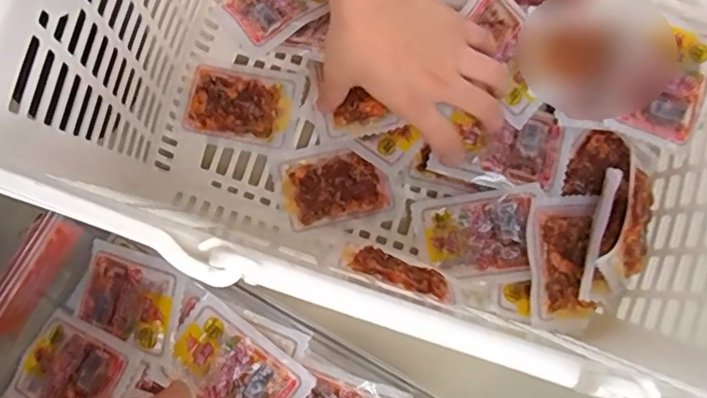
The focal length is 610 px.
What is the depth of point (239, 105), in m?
0.47
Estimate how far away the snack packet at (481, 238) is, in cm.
44.8
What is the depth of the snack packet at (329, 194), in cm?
46.2
